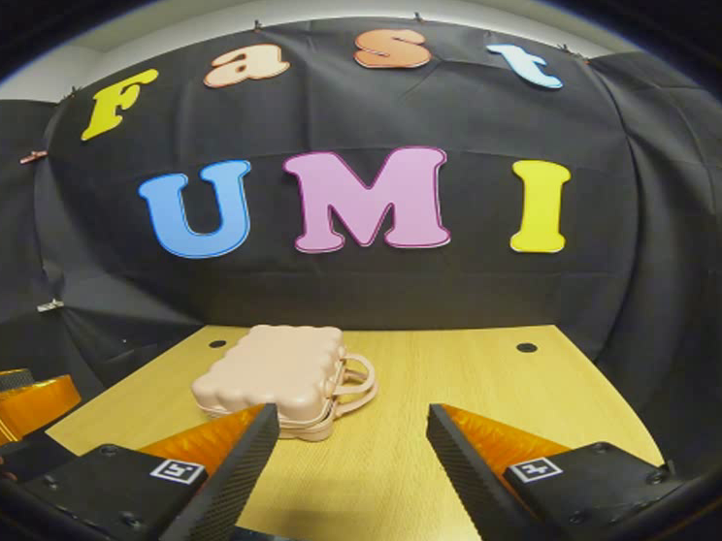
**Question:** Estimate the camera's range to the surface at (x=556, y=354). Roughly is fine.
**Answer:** Roughly 66 centimetres

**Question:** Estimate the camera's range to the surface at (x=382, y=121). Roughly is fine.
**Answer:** Roughly 66 centimetres

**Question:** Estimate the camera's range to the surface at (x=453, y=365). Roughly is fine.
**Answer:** Roughly 68 centimetres

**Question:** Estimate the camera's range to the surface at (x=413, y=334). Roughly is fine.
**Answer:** Roughly 84 centimetres

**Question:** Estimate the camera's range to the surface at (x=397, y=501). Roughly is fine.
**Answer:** Roughly 32 centimetres

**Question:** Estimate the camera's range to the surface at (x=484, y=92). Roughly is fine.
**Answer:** Roughly 63 centimetres

